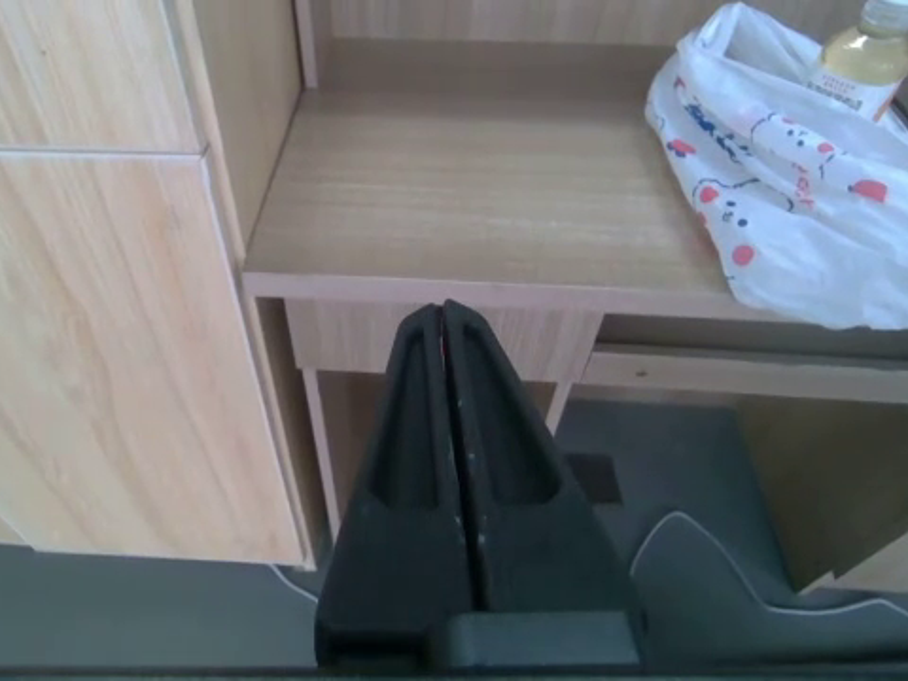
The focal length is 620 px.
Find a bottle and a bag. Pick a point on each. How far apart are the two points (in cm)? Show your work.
Bottle: at (867, 57), depth: about 49.9 cm
Bag: at (838, 207), depth: about 45.5 cm
Offset in the image plane: about 14.3 cm
Depth offset = 49.9 - 45.5 = 4.4 cm
Distance = sqrt(offset in the image plane^2 + depth offset^2) = sqrt(14.3^2 + 4.4^2) = 15.0 cm
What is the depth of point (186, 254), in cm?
48.2
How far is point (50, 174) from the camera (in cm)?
43.2
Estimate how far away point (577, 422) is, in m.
1.199
